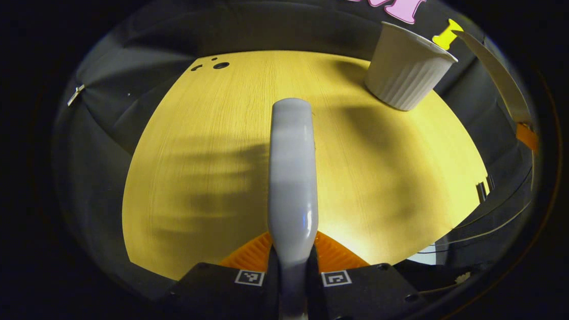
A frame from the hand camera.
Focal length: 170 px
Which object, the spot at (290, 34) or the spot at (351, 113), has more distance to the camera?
spot at (290, 34)
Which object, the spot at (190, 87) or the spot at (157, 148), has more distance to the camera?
spot at (190, 87)
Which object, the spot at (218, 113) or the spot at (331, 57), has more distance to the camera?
spot at (331, 57)
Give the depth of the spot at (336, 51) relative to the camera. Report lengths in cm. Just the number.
47.3
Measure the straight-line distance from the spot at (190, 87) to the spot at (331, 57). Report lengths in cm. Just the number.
49.5
